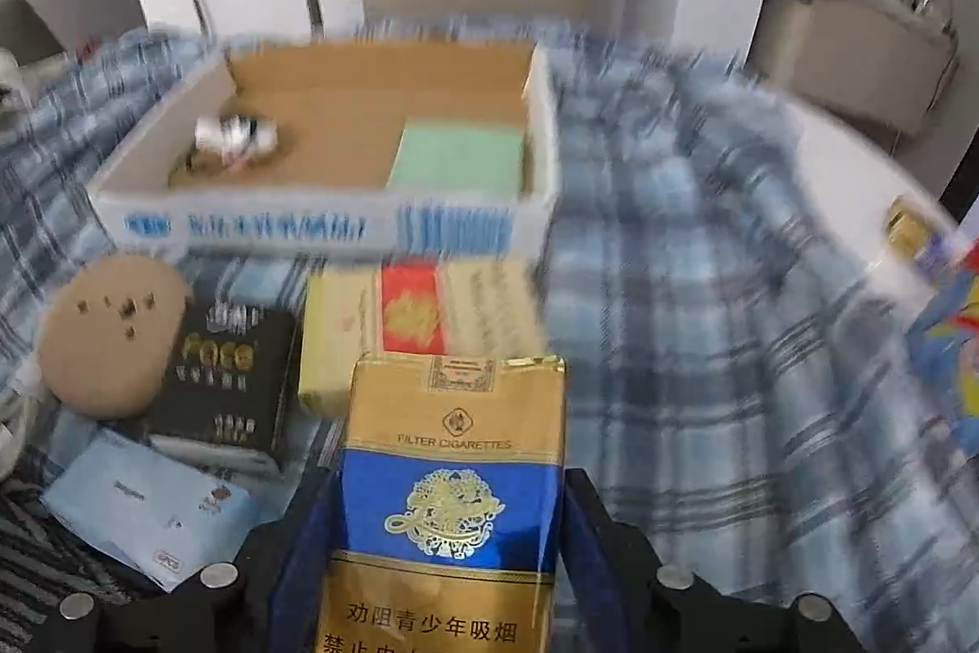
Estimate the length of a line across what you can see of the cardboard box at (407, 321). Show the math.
Actual size: about 8.8 cm
Edge pixels: (302, 351), (529, 288)
Size in pixels = sqrt((529 - 302)^2 + (351 - 288)^2) = 236 px
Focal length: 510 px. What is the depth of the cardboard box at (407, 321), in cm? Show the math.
Depth = focal length * actual size / size in pixels = 510 * 8.8 / 236 = 19.0 cm
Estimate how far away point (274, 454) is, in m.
0.166
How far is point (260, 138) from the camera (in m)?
0.268
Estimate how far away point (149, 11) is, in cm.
129.0
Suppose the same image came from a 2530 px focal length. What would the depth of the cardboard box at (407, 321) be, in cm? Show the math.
Depth = focal length * actual size / size in pixels = 2530 * 8.8 / 236 = 94.3 cm
